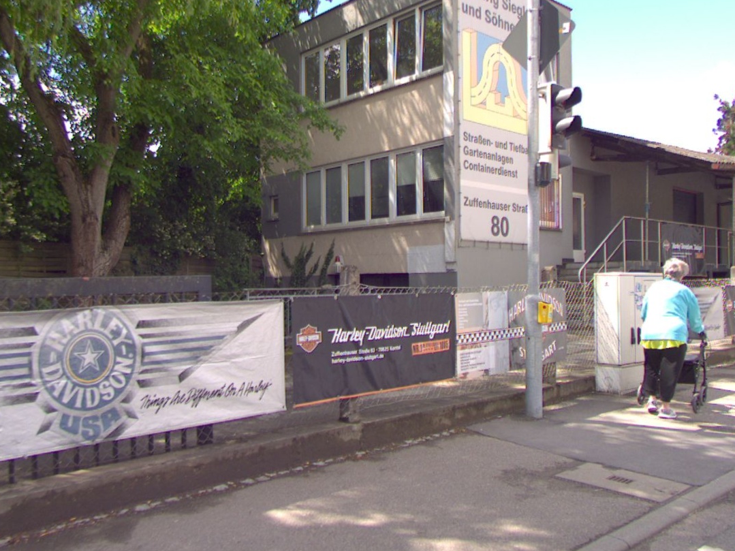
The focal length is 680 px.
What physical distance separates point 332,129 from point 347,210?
218 centimetres

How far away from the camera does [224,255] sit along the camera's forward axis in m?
18.3

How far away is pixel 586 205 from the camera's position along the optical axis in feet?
62.5

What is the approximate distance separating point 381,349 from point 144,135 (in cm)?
1081

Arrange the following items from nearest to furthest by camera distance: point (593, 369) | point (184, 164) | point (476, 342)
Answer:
1. point (476, 342)
2. point (593, 369)
3. point (184, 164)

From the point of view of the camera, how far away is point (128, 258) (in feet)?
50.4

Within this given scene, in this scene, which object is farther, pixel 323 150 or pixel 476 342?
pixel 323 150

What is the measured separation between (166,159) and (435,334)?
11.8 m

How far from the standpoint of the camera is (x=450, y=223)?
15.3 m

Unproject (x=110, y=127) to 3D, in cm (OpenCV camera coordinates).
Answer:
(-516, -287, 1312)

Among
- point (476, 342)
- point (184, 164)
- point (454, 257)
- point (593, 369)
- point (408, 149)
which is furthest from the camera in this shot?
point (184, 164)

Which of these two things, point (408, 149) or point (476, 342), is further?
point (408, 149)

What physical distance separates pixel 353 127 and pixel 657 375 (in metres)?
11.7

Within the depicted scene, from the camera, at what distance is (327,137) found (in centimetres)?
1822

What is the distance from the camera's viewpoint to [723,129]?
262 ft

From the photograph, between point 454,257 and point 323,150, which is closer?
point 454,257

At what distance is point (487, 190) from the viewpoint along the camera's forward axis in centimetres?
1587

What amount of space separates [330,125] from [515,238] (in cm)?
522

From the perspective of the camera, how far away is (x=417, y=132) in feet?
52.5

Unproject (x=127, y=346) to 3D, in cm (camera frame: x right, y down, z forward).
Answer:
(-152, 43, 416)

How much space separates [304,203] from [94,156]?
735cm

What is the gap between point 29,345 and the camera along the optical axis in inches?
146

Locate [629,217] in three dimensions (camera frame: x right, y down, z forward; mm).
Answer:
(7704, -1655, 20917)
